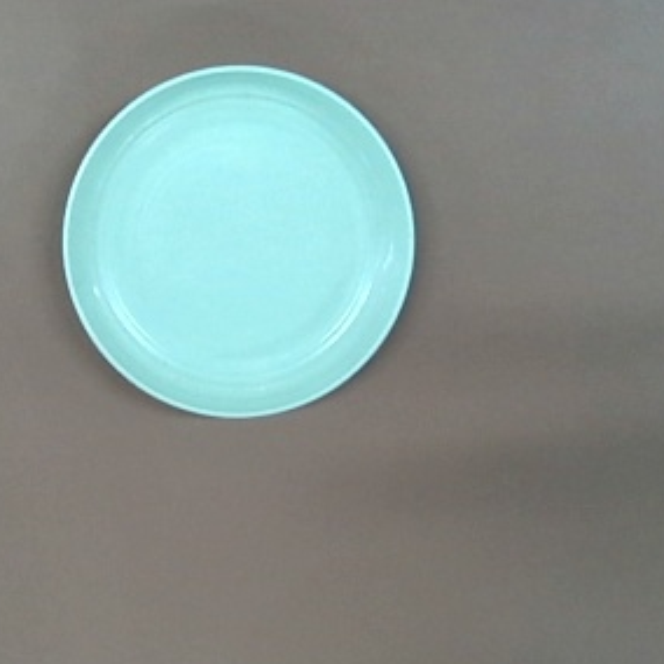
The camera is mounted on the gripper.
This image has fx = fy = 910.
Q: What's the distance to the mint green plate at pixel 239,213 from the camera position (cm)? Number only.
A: 52.7
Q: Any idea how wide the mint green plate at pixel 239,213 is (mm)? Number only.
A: 197
